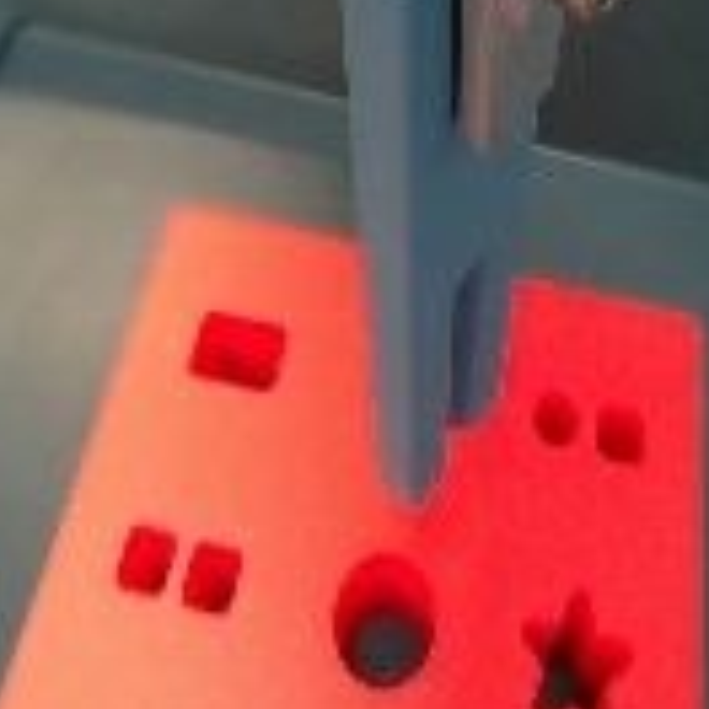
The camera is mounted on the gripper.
Between the point at (566, 51) and the point at (115, 453), the greater distance from the camera belongs to the point at (566, 51).
The camera is separated from the point at (34, 432) by 0.393 m.
The z-distance from the camera to the point at (631, 158) is 0.434 m.
Checking the point at (631, 292) against the point at (523, 706), the farther from the camera turns out to be the point at (631, 292).
The point at (115, 179) is at a depth of 0.448 m.
